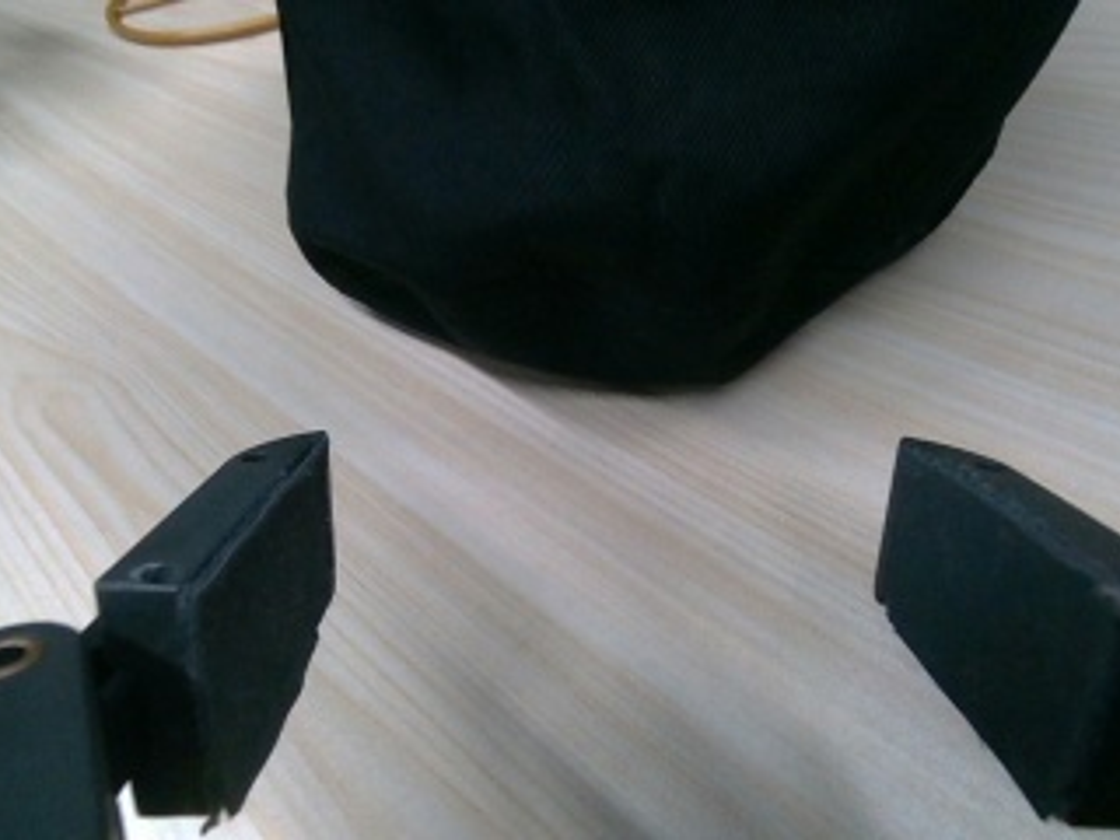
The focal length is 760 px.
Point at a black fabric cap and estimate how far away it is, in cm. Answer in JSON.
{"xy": [666, 173], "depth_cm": 13.0}
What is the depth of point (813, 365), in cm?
16.9
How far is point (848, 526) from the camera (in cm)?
14.3
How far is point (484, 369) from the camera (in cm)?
18.4
